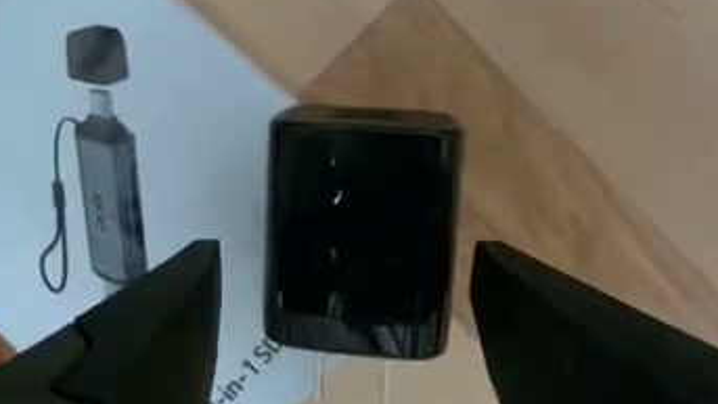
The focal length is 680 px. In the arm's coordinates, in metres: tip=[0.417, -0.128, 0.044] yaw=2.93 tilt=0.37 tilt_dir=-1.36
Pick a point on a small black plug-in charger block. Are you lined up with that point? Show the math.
Small black plug-in charger block: at (365, 235)
Where the gripper would land: (351, 273)
Gap right in the picture ≈ 0.003 m
Gap up in the picture ≈ 0.007 m
Picture right, in the arm's axes = (cos(yaw), sin(yaw)) = (cos(2.93), sin(2.93)) = (-0.978, 0.210)
Picture up, in the arm's axes = (-sin(yaw), cos(yaw)) = (-0.210, -0.978)
Move = gap right * picture right + gap up * picture up = 0.003 * (-0.978, 0.210) + 0.007 * (-0.210, -0.978) = (-0.004, -0.006) m
New position = tip + move = (0.417, -0.128) + (-0.004, -0.006) = (0.413, -0.134) m
Distance to move = sqrt((-0.004)^2 + (-0.006)^2) = 0.007 m
Lined up (within 0.02 m)? 0.007 < 0.02, so yes
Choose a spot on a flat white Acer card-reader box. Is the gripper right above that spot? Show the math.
Flat white Acer card-reader box: at (105, 170)
Where the gripper would land: (351, 273)
Gap right in the picture ≈ -0.055 m
Gap up in the picture ≈ 0.016 m
Picture right, in the arm's axes = (cos(yaw), sin(yaw)) = (cos(2.93), sin(2.93)) = (-0.978, 0.210)
Picture up, in the arm's axes = (-sin(yaw), cos(yaw)) = (-0.210, -0.978)
Move = gap right * picture right + gap up * picture up = -0.055 * (-0.978, 0.210) + 0.016 * (-0.210, -0.978) = (0.050, -0.027) m
New position = tip + move = (0.417, -0.128) + (0.050, -0.027) = (0.467, -0.155) m
Distance to move = sqrt(0.050^2 + (-0.027)^2) = 0.057 m
Lined up (within 0.02 m)? 0.057 >= 0.02, so no
